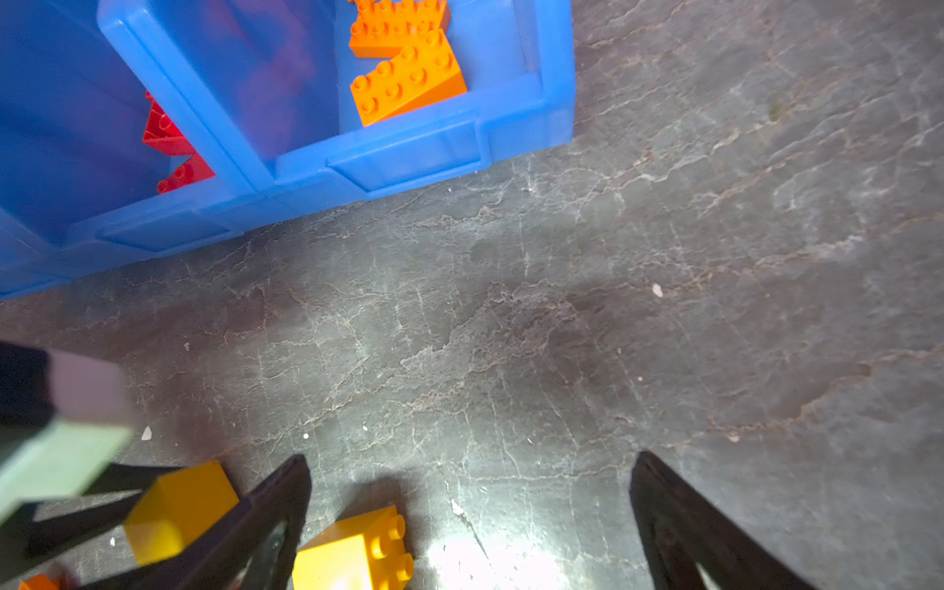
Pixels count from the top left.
The distance between the lens and the yellow block seen at (191, 496) is 6.9 inches.
Relative to the gripper, the orange two-by-four brick seen at (414, 80) is on the left.
Compared with the fingertips, the yellow block seen at (191, 496) sits off to the side by 5.7 inches to the left.
The remaining forward travel before the fingers are even with the orange two-by-four brick seen at (414, 80) is 6.0 inches.
